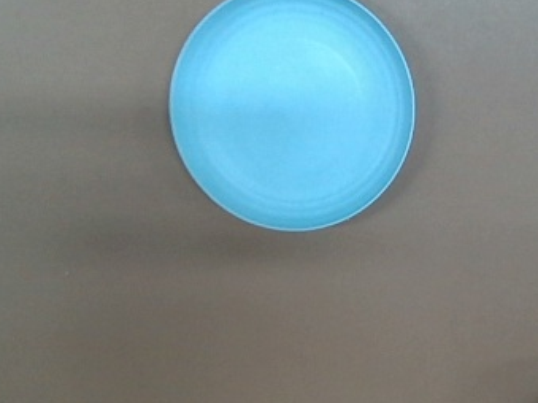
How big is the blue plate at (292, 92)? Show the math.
Actual size ~ 20.1 cm
Opposite edges: (204, 19), (379, 194)
Size in pixels = sqrt((379 - 204)**2 + (194 - 19)**2) = 247 px
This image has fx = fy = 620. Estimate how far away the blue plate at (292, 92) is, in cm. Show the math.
Distance from the camera = focal length * actual size / size in pixels = 620 * 20.1 / 247 = 50.5 cm
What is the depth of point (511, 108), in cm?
51.0
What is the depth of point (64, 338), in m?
0.592
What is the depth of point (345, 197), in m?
0.530
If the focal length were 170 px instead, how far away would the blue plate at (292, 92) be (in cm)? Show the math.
Distance from the camera = focal length * actual size / size in pixels = 170 * 20.1 / 247 = 13.8 cm
